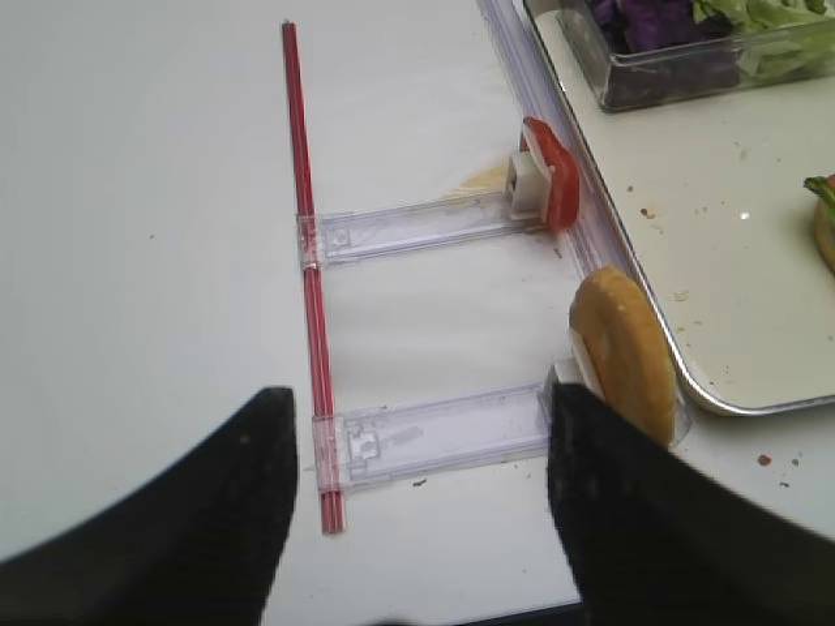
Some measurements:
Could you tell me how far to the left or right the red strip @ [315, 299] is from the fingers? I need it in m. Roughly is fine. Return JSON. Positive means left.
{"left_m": 0.06}
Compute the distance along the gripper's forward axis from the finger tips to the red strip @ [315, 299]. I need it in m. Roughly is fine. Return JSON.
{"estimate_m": 0.25}
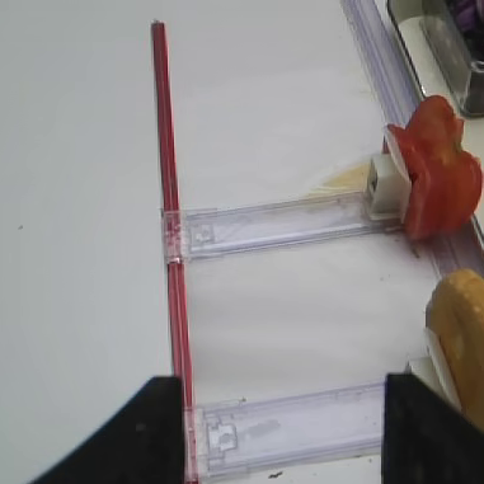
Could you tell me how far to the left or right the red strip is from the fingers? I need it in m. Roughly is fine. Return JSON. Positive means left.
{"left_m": 0.06}
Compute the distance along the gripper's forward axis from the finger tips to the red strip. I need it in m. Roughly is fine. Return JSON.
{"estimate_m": 0.25}
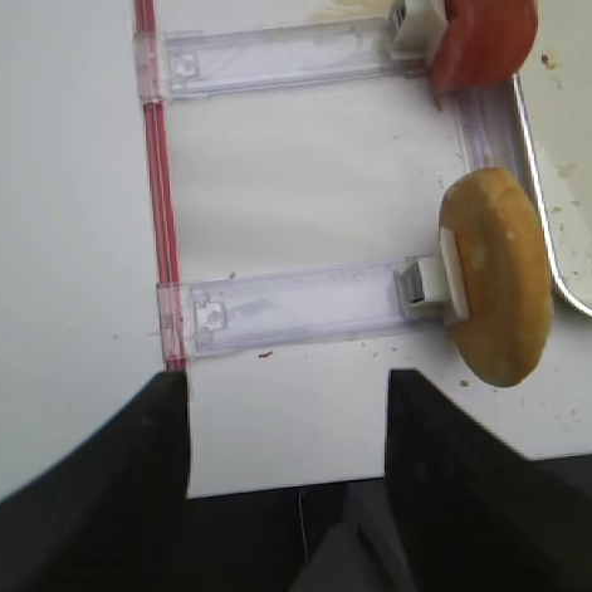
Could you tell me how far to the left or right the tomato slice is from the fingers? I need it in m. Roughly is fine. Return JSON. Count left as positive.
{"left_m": -0.10}
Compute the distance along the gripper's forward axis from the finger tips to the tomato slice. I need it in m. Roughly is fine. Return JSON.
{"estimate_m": 0.20}
